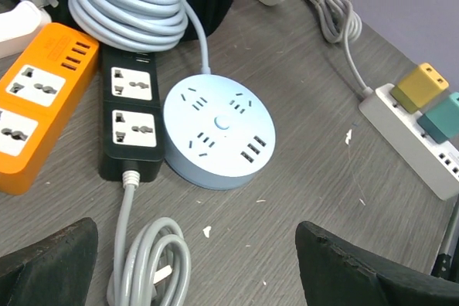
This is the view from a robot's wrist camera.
Could the fingertips reach the teal plug near 453,115 only by traveling more than 20 cm in a straight line?
[a] No
[b] Yes
b
Is the yellow plug near 423,84 to the right of the robot's fingers?
[a] Yes
[b] No
a
